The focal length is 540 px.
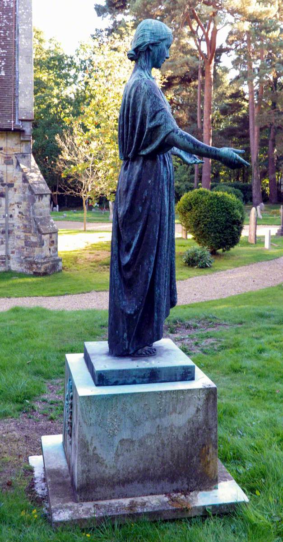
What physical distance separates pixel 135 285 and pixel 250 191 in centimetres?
3837

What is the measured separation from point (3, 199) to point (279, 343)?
1021 centimetres

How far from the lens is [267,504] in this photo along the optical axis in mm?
3459

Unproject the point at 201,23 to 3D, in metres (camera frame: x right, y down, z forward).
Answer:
(2.89, -11.81, 25.97)

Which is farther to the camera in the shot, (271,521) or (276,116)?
(276,116)

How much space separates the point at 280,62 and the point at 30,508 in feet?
108

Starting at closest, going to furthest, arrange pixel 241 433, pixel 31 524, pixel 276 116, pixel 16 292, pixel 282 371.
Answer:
pixel 31 524
pixel 241 433
pixel 282 371
pixel 16 292
pixel 276 116

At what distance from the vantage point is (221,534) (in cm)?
314

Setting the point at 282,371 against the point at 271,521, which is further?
the point at 282,371

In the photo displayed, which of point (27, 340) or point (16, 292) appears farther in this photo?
point (16, 292)

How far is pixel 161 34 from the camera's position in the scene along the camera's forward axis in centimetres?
338

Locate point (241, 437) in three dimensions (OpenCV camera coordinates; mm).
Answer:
(818, 1357, 4441)

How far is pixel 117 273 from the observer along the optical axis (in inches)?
141

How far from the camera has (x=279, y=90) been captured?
3566cm

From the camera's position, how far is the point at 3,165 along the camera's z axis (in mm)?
15000

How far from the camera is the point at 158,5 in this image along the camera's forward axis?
25.5 m

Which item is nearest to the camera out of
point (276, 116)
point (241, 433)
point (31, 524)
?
point (31, 524)

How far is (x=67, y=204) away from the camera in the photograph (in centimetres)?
4441

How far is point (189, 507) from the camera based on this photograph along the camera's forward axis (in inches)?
131

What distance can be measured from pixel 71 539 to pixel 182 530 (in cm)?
64

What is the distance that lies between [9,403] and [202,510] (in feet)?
8.83

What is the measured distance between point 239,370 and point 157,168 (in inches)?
141

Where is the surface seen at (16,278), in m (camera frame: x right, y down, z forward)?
(-3.39, 0.19, 14.80)
